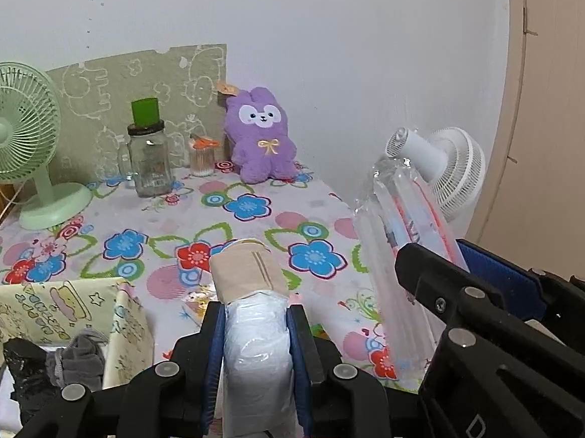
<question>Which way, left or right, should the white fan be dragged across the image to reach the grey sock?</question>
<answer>Left.</answer>
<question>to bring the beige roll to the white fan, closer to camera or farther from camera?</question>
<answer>Farther.</answer>
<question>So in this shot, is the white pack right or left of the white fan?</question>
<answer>Left.</answer>
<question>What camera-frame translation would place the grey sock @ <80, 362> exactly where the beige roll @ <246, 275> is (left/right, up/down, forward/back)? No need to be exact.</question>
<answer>Right 152 millimeters, then up 100 millimeters, then back 104 millimeters.</answer>
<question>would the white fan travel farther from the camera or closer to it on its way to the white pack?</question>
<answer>Closer.</answer>
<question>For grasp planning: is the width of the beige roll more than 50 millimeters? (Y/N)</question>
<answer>N.</answer>
